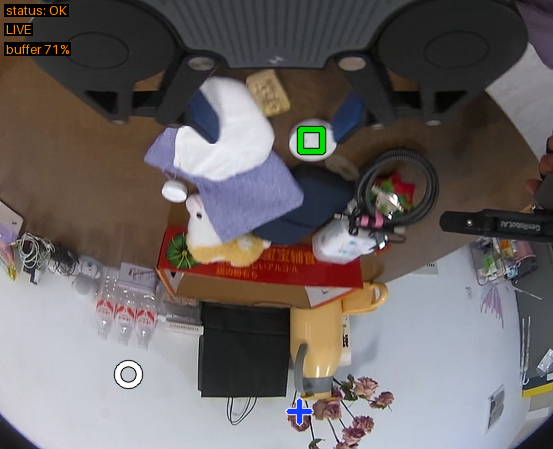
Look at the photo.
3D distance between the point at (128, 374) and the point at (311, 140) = 79.6 cm
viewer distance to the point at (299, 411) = 51.3 cm
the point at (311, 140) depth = 21.1 cm
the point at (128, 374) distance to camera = 53.2 cm
